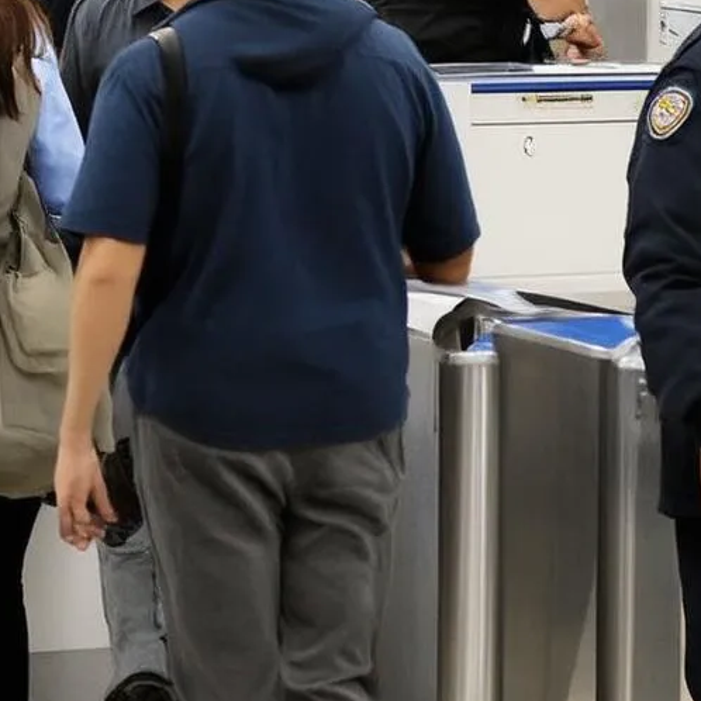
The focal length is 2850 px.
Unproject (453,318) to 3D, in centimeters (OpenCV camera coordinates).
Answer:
(12, -4, 344)

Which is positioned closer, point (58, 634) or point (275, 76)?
point (275, 76)

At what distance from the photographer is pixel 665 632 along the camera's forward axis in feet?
11.4

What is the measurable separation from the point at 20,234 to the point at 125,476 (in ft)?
1.92

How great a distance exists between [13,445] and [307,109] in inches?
39.9

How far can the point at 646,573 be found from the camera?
346 centimetres

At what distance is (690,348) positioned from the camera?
10.5 ft

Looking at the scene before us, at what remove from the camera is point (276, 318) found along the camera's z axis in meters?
3.39

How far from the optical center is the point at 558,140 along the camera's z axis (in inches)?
215

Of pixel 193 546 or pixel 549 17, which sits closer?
pixel 193 546

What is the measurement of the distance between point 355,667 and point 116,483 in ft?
1.64

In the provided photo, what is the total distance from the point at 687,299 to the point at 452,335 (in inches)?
13.7

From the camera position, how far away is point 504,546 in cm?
359

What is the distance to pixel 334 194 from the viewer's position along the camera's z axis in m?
3.42

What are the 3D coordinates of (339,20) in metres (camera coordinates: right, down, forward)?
(-0.01, -0.40, 3.43)

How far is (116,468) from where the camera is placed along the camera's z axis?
12.6 feet

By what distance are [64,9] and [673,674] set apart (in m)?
2.86

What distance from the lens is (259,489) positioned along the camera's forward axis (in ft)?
11.3

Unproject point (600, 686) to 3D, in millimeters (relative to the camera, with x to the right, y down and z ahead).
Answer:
(302, 406, 3491)

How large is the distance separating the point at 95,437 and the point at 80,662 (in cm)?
129
